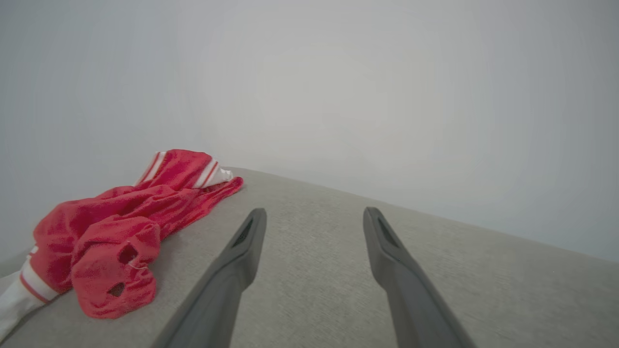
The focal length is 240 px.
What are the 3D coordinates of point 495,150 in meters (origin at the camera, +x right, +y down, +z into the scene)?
(0.260, -0.030, 0.325)

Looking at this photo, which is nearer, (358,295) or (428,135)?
(358,295)

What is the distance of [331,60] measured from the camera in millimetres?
409

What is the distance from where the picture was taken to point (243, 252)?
3.19 inches

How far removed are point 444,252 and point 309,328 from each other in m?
0.158

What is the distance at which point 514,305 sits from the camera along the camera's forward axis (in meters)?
0.188

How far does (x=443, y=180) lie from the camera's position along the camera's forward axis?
1.237ft

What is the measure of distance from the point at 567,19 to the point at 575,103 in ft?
0.311

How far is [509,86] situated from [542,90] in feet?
0.114

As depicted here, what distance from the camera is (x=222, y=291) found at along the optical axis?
0.069 meters

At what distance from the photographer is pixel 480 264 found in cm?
22.8

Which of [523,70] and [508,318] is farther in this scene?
[523,70]

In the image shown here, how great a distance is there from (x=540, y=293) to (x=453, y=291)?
7.4cm

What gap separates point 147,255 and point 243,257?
207 mm

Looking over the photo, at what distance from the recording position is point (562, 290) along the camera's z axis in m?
0.195

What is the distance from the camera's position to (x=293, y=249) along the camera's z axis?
0.266m

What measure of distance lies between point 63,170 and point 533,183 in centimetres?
104.7

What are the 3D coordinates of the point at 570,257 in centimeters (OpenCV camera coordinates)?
(26.6, 8.7, 22.8)

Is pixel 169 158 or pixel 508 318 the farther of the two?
pixel 169 158

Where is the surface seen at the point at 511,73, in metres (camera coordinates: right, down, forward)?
(0.253, -0.123, 0.287)

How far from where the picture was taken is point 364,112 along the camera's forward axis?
41.1 centimetres
